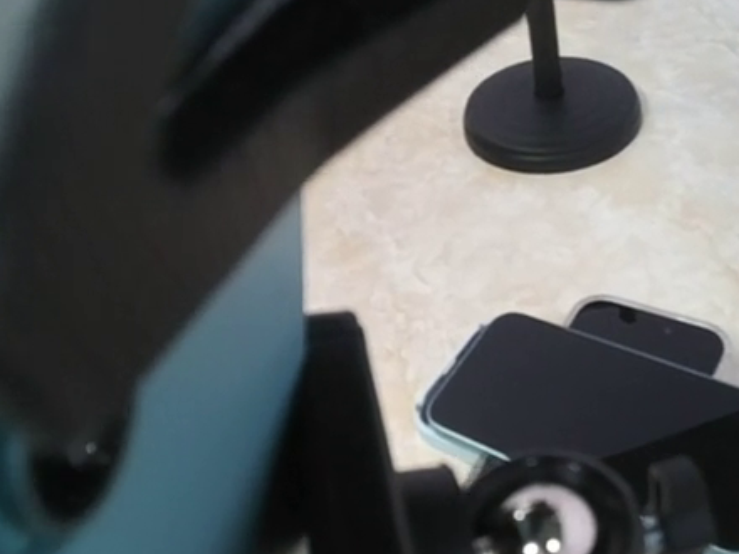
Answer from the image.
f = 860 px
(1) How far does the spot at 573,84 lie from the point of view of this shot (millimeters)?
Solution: 534 millimeters
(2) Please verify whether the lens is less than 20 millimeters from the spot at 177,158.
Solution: No
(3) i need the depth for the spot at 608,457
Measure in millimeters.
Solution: 322 millimeters
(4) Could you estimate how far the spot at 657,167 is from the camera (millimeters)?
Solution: 488 millimeters
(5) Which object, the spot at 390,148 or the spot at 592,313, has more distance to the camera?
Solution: The spot at 390,148
